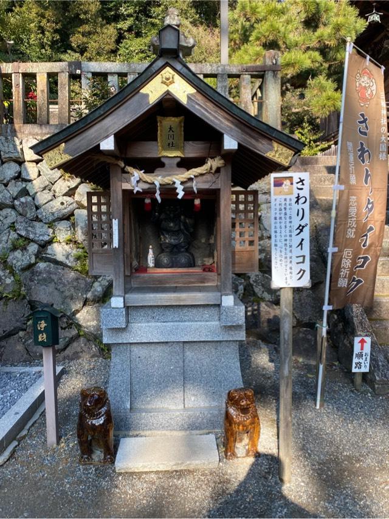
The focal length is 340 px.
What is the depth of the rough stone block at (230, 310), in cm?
378.9
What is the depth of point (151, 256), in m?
4.840
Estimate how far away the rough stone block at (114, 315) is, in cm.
376.6
